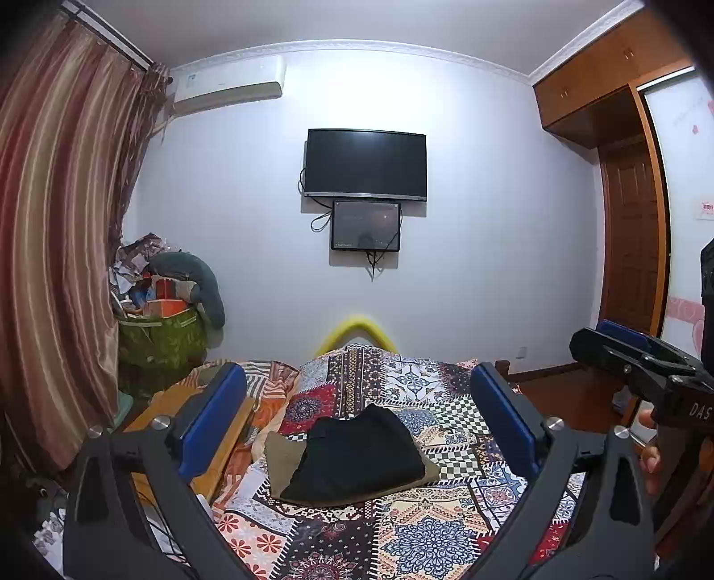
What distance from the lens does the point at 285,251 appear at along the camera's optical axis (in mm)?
1632

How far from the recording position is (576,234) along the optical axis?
169.4cm

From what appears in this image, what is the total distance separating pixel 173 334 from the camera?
4.066ft

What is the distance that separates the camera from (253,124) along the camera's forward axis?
1.507 meters

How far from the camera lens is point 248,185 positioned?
5.130 ft

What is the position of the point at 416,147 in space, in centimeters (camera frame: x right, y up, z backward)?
(36.4, 86.7, -150.6)

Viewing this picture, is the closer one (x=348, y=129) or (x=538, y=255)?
(x=348, y=129)

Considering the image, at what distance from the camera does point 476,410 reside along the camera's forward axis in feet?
2.167

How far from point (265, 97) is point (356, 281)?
1437mm

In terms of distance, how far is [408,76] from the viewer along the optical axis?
4.885 feet

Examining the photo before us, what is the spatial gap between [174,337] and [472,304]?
1.854m

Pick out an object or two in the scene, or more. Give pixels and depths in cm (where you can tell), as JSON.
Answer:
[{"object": "patchwork bedspread", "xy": [419, 536]}, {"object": "yellow foam arch", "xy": [357, 330], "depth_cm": 169.3}, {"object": "wooden lap board", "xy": [178, 401]}, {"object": "folded olive-brown garment", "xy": [280, 454], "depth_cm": 47.0}]

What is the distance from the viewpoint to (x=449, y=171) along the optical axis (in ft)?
5.250

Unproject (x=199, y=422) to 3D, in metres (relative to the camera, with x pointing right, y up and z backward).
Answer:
(-0.064, -0.054, -0.087)

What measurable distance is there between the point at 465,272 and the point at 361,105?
4.276 feet

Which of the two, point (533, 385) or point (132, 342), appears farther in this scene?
point (533, 385)

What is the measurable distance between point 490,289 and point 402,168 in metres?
0.990
